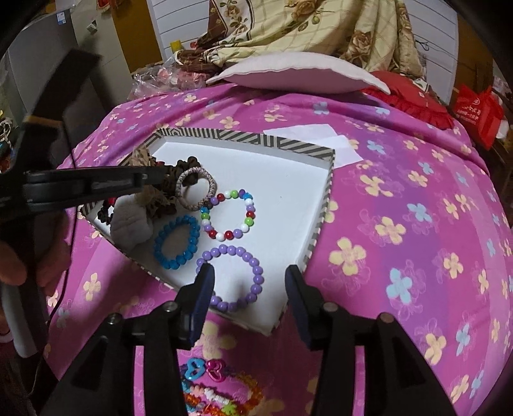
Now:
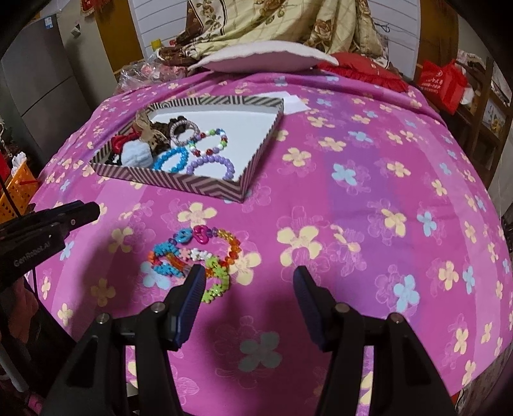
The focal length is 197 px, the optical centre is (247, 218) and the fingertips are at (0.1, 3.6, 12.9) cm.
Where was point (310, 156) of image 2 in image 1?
[364, 254]
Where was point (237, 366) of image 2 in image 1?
out of view
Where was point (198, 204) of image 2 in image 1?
[213, 325]
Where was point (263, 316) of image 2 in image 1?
out of view
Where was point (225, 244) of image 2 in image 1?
[245, 386]
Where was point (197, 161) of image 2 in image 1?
[212, 251]
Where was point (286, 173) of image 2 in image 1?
[332, 289]
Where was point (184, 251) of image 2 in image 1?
[197, 389]
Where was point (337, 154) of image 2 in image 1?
[396, 249]
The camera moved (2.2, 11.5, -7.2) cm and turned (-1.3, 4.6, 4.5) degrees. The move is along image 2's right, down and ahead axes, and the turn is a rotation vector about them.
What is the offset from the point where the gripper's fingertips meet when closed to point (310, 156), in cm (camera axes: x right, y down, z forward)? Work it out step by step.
In image 1: (364, 254)
Lens distortion: too large to triangulate
Depth by eye ~ 26.1 cm
Right of the camera ~ 9.0 cm
Down from the camera ~ -9.0 cm
From the fingertips = (right, down, depth) - fingertips = (9.0, -9.0, 26.1) - (0.1, 3.6, 12.9) = (8.9, -12.6, 13.2) cm
Would closing now pinch that exact spot? no
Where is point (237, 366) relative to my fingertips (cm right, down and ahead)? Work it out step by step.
In image 1: out of view, so can't triangulate
Depth by eye ~ 13.1 cm
Right of the camera ~ -0.9 cm
Down from the camera ~ 12.4 cm
From the fingertips = (right, down, depth) - fingertips = (-0.9, 12.4, 13.1) - (0.1, 3.6, 12.9) = (-1.0, 8.8, 0.2) cm
Would closing now pinch that exact spot? no
